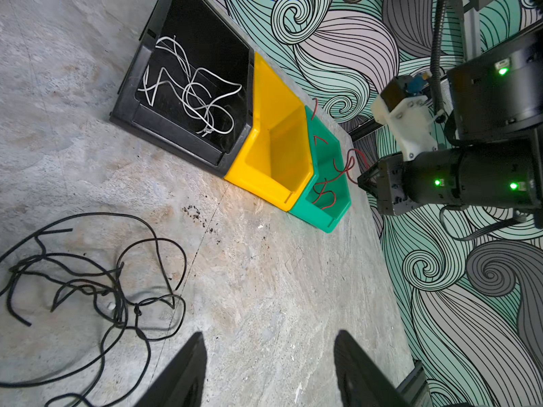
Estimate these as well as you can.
What distance separates the counter located at [284, 264] from the camera?
Options: 347 millimetres | 660 millimetres
Answer: 347 millimetres
For this image, determine the depth of the spot at [114, 204].
Options: 204 millimetres | 366 millimetres
Answer: 204 millimetres
the spot at [165, 287] further from lens than the spot at [358, 83]
Options: Yes | No
Answer: No
Next, the distance between the counter located at [284, 264] and the black bin located at [160, 134].
Options: 123 millimetres | 232 millimetres
Answer: 232 millimetres
I wonder if the spot at [388, 364] is further away from the camera than the black bin located at [160, 134].
Options: Yes | No
Answer: Yes
Find the depth of the spot at [402, 180].
Options: 273 millimetres | 67 millimetres | 33 millimetres | 135 millimetres
Answer: 273 millimetres
distance from camera to the spot at [243, 234]?
Options: 86 millimetres | 306 millimetres | 201 millimetres | 132 millimetres
Answer: 306 millimetres
What is the Euclidean distance between the spot at [358, 83] and the spot at [114, 204]?
Options: 1550 millimetres | 750 millimetres | 3201 millimetres
Answer: 750 millimetres
